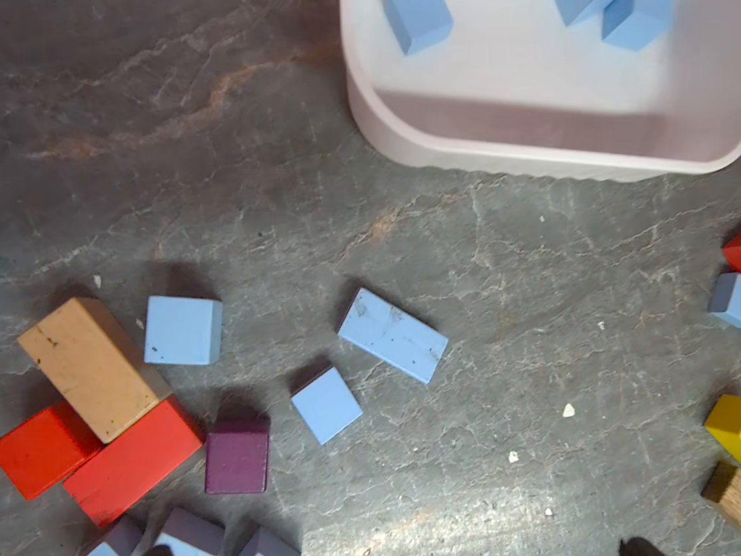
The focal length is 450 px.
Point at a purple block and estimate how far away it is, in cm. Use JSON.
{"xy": [238, 442], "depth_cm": 22.1}
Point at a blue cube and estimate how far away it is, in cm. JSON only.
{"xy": [639, 12], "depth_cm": 27.6}
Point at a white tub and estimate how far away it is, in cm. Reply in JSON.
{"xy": [525, 98], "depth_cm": 29.0}
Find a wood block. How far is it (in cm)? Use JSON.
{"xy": [80, 346], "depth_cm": 20.5}
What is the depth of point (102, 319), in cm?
21.6
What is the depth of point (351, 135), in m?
0.27
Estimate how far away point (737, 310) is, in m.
0.32
